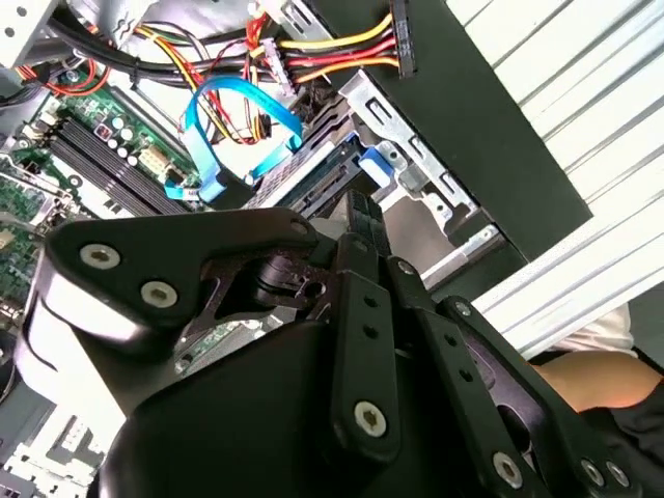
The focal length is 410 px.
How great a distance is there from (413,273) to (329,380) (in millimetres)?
66

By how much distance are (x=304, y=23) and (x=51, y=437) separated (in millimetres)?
398

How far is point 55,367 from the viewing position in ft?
0.241

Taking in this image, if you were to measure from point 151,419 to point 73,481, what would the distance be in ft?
1.325

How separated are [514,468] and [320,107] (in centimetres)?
26.6

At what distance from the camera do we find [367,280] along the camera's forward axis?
0.334ft

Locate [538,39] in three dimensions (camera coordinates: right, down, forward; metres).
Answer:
(0.157, -0.156, 0.306)

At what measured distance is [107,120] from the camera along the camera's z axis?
0.310m

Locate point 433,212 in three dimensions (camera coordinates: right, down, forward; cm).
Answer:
(5.0, -1.7, 20.0)

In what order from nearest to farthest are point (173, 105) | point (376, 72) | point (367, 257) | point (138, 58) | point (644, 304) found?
point (367, 257) → point (376, 72) → point (138, 58) → point (173, 105) → point (644, 304)

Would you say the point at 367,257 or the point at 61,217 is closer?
the point at 367,257

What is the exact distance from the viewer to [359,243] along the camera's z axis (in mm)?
123

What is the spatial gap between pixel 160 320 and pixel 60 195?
33.5 centimetres

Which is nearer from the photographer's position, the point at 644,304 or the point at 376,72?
the point at 376,72

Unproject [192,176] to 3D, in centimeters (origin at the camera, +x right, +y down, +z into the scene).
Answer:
(-11.3, -5.8, 33.6)

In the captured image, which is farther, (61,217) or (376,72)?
(61,217)

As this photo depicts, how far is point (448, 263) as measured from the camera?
0.667 feet

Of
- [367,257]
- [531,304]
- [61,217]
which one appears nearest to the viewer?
[367,257]

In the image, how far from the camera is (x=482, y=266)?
19.8cm

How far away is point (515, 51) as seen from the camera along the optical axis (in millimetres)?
310

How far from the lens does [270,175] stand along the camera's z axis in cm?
26.6

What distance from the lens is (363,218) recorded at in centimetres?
14.7
